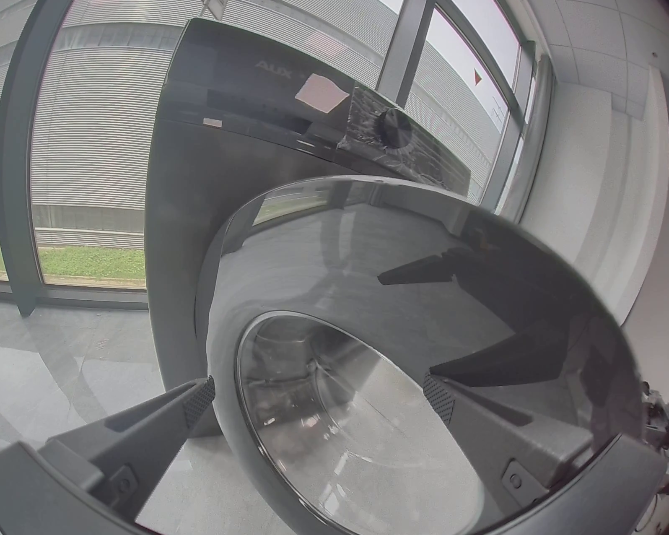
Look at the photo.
Quick one: the surface at (441, 128) or the surface at (342, 134), which is farther out from the camera?
Answer: The more distant is the surface at (441, 128).
Quick one: the surface at (328, 70) or the surface at (445, 167), which is farther out from the camera?
Answer: The more distant is the surface at (445, 167).
Quick one: the surface at (124, 299) or the surface at (201, 234), which is farther out from the camera?
Answer: The more distant is the surface at (124, 299).
Distance from the surface at (124, 299) to the surface at (328, 70)?
Answer: 107.1 cm
Between the surface at (478, 139) and the surface at (201, 234), how far is it?
Answer: It's about 193.9 cm.
What is the distance between the camera and the surface at (478, 139)?
Answer: Around 136.5 cm.
